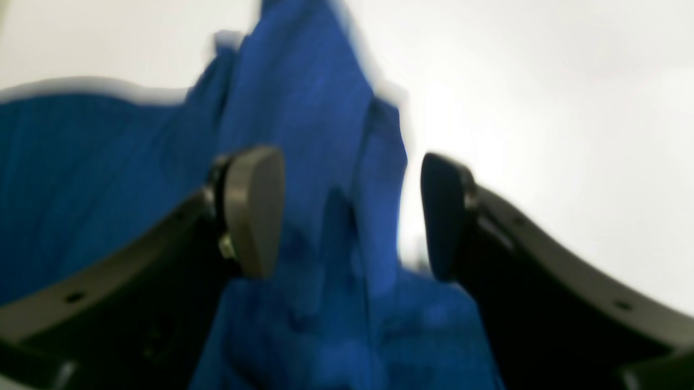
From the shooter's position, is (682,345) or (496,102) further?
(496,102)

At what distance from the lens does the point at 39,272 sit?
0.298 metres

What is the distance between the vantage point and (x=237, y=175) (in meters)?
0.082

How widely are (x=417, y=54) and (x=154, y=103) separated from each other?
0.697 ft

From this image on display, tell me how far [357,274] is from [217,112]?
0.159m

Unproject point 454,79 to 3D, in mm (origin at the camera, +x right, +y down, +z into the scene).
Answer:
(66, -71, 184)

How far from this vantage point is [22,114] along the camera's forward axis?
0.291m

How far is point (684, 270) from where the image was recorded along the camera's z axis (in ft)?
0.511

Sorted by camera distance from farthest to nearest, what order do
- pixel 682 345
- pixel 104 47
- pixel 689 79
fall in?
pixel 104 47
pixel 689 79
pixel 682 345

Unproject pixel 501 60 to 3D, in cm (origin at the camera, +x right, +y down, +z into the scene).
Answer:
(9.2, -8.0, 17.7)

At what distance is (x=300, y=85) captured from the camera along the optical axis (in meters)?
0.204

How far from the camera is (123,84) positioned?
25.5 cm

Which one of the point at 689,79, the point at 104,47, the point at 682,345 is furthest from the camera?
the point at 104,47

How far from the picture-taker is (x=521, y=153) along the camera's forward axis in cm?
17.5

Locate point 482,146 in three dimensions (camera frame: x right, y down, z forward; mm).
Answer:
(83, -29, 181)

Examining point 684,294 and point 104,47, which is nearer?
point 684,294

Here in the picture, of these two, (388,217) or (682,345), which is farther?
(388,217)

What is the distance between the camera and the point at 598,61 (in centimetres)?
16.4

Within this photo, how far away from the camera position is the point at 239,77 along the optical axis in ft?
0.697

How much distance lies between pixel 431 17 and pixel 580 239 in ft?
0.524

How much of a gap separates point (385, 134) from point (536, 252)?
0.141 meters

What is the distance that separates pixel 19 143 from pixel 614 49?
0.492 metres

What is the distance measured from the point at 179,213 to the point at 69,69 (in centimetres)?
31.0
